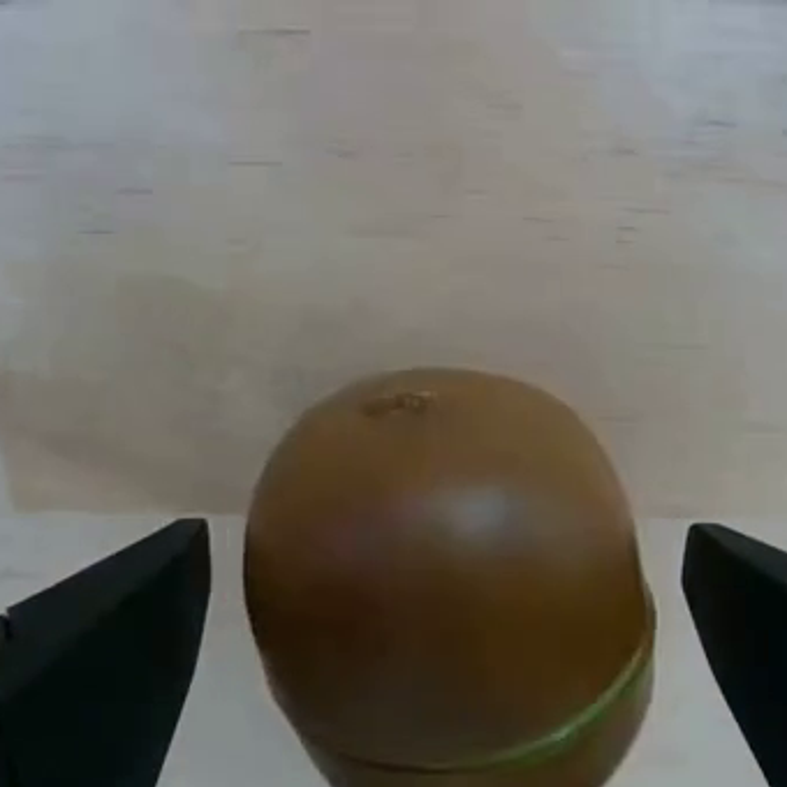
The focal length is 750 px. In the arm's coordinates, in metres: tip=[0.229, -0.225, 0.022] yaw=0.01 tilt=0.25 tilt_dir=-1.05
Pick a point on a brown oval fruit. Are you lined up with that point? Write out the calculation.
Brown oval fruit: pixel (450, 605)
Spot straight below the gripper: (448, 554)
Gap right in the image ≈ -0.004 m
Gap up in the image ≈ 0.010 m (measured in the arm's xy plane; from this camera angle, the point appears below the landing spot)
Image right, in the arm's axes = (cos(yaw), sin(yaw)) = (cos(0.01), sin(0.01)) = (1.000, 0.010)
Image up, in the arm's axes = (-sin(yaw), cos(yaw)) = (-0.010, 1.000)
Move = gap right * image right + gap up * image up = -0.004 * (1.000, 0.010) + 0.010 * (-0.010, 1.000) = (-0.004, 0.010) m
New position = tip + move = (0.229, -0.225) + (-0.004, 0.010) = (0.225, -0.215) m
Distance to move = sqrt((-0.004)^2 + 0.010^2) = 0.011 m
Lined up (within 0.02 m)? 0.011 < 0.02, so yes
